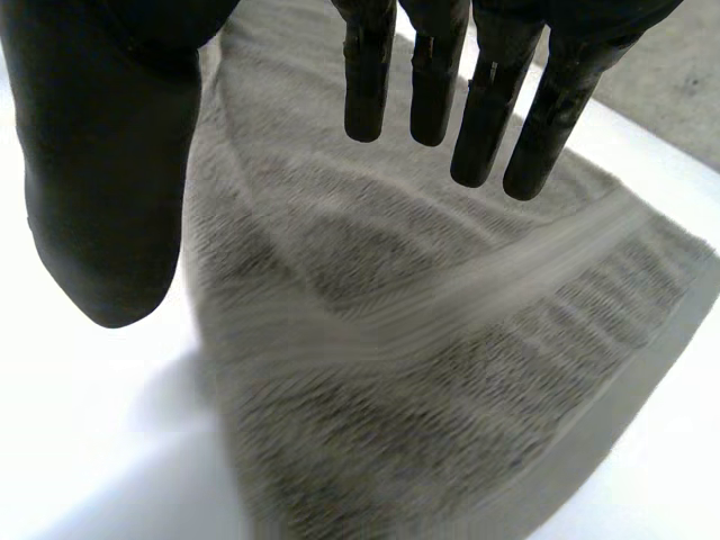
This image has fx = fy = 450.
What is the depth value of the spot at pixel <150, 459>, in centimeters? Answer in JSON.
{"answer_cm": 16.0}
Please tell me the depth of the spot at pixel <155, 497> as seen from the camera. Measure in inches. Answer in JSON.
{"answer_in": 6.0}
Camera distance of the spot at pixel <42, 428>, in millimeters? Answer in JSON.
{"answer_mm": 159}
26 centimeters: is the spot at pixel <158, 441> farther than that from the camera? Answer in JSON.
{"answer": false}
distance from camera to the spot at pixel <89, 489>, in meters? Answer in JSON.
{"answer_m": 0.150}
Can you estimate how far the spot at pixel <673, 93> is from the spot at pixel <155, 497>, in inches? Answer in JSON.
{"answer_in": 29.4}
